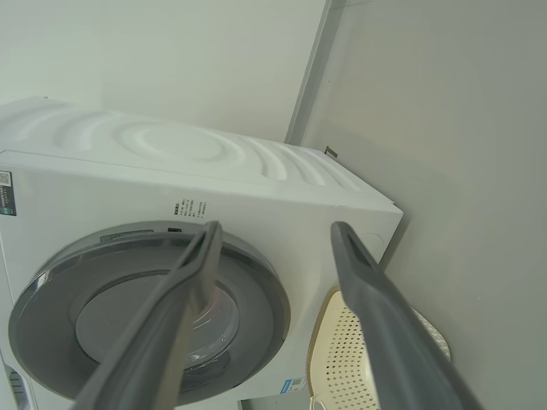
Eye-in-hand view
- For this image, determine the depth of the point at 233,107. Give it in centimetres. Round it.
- 98cm
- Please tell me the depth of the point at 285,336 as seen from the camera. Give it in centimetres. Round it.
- 58cm
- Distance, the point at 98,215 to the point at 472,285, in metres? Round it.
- 0.60m
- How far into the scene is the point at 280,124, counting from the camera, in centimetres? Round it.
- 104cm
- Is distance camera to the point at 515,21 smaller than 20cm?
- no
